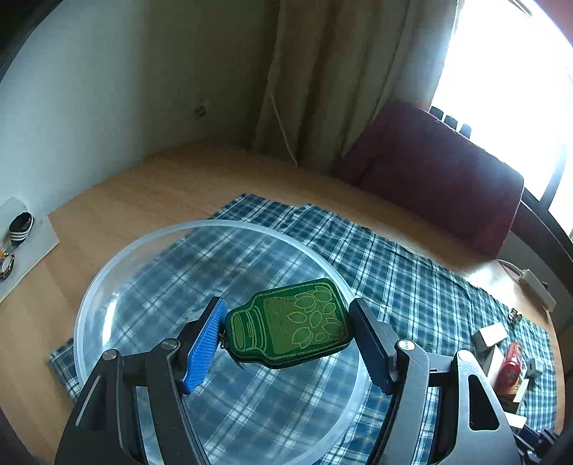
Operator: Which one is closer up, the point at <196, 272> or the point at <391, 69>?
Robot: point at <196, 272>
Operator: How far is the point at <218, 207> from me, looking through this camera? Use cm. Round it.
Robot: 30
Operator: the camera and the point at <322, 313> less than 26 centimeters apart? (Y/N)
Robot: Y
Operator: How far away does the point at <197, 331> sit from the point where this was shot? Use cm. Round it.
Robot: 8
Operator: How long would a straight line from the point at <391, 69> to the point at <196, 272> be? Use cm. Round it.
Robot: 62
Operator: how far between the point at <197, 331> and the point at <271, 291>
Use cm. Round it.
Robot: 5
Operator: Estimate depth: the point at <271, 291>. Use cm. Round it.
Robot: 11
